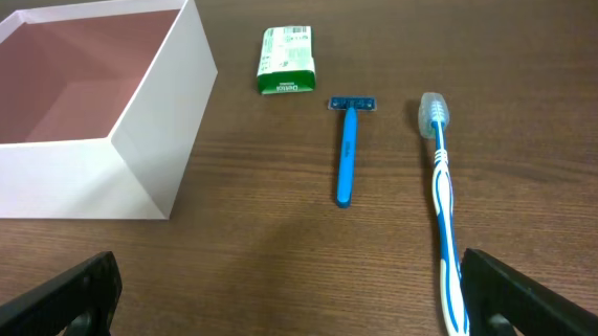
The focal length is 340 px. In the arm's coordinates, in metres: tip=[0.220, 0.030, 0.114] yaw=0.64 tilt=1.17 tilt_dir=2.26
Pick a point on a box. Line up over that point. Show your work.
Box: at (81, 85)
Spot straight below the gripper: below the image
Gap right in the image: about -0.262 m
Gap up in the image: about 0.289 m
Image right, in the arm's axes = (cos(yaw), sin(yaw)) = (cos(0.64), sin(0.64)) = (0.802, 0.597)
Image up, in the arm's axes = (-sin(yaw), cos(yaw)) = (-0.597, 0.802)
Move = gap right * image right + gap up * image up = -0.262 * (0.802, 0.597) + 0.289 * (-0.597, 0.802) = (-0.383, 0.075) m
Target = tip + move = (0.220, 0.030) + (-0.383, 0.075) = (-0.163, 0.105) m
Length of the move = sqrt((-0.383)^2 + 0.075^2) = 0.390 m
Lined up already (within 0.02 m)? 0.390 >= 0.02, so no
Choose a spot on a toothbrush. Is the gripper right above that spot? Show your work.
Toothbrush: at (435, 115)
Spot straight below the gripper: below the image
Gap right in the image: about 0.108 m
Gap up in the image: about 0.162 m
Image right, in the arm's axes = (cos(yaw), sin(yaw)) = (cos(0.64), sin(0.64)) = (0.802, 0.597)
Image up, in the arm's axes = (-sin(yaw), cos(yaw)) = (-0.597, 0.802)
Move = gap right * image right + gap up * image up = 0.108 * (0.802, 0.597) + 0.162 * (-0.597, 0.802) = (-0.010, 0.194) m
Target = tip + move = (0.220, 0.030) + (-0.010, 0.194) = (0.210, 0.224) m
Length of the move = sqrt((-0.010)^2 + 0.194^2) = 0.194 m
Lined up (within 0.02 m)? 0.194 >= 0.02, so no
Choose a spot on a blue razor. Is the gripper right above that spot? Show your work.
Blue razor: at (351, 104)
Spot straight below the gripper: below the image
Gap right in the image: about 0.048 m
Gap up in the image: about 0.200 m
Image right, in the arm's axes = (cos(yaw), sin(yaw)) = (cos(0.64), sin(0.64)) = (0.802, 0.597)
Image up, in the arm's axes = (-sin(yaw), cos(yaw)) = (-0.597, 0.802)
Move = gap right * image right + gap up * image up = 0.048 * (0.802, 0.597) + 0.200 * (-0.597, 0.802) = (-0.081, 0.189) m
Target = tip + move = (0.220, 0.030) + (-0.081, 0.189) = (0.139, 0.219) m
Length of the move = sqrt((-0.081)^2 + 0.189^2) = 0.206 m
Lined up (within 0.02 m)? 0.206 >= 0.02, so no
